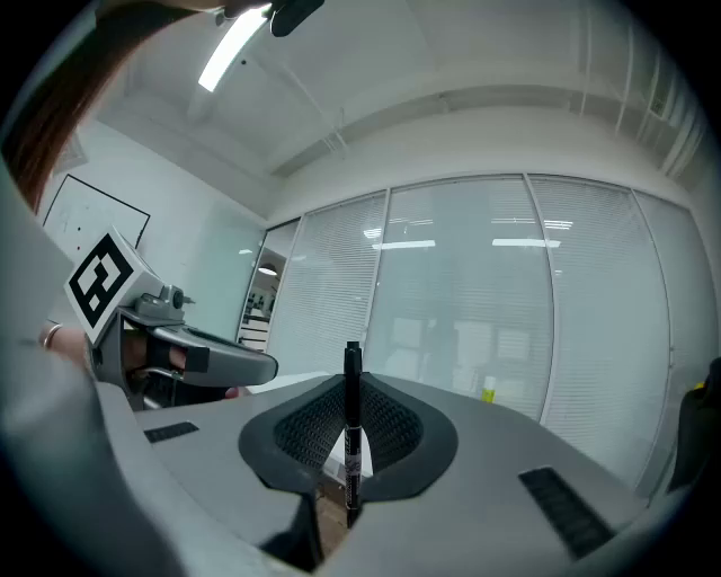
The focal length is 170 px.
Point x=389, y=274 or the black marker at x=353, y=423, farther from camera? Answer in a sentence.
Out of point x=389, y=274 and the black marker at x=353, y=423, the one further from the camera is point x=389, y=274.
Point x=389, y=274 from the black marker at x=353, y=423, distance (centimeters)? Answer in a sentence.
The segment joining point x=389, y=274 and the black marker at x=353, y=423 has a length of 108.9 centimeters.
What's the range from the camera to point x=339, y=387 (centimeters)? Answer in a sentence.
In camera coordinates, point x=339, y=387 has a depth of 9.4 centimeters.
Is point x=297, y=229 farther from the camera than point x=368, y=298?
yep
